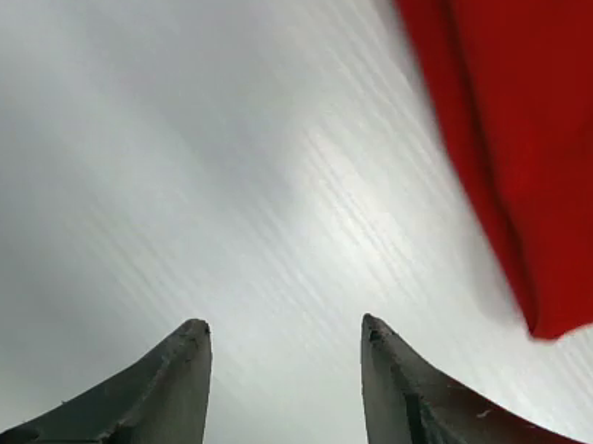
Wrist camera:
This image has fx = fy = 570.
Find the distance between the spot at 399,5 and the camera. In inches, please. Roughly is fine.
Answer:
7
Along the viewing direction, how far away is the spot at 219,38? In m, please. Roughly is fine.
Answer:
0.19
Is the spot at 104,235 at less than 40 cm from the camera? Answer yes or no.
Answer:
yes
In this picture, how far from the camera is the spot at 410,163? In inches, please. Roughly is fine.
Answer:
8
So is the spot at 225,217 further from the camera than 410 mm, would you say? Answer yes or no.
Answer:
no
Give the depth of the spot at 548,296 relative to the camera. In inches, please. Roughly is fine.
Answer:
9
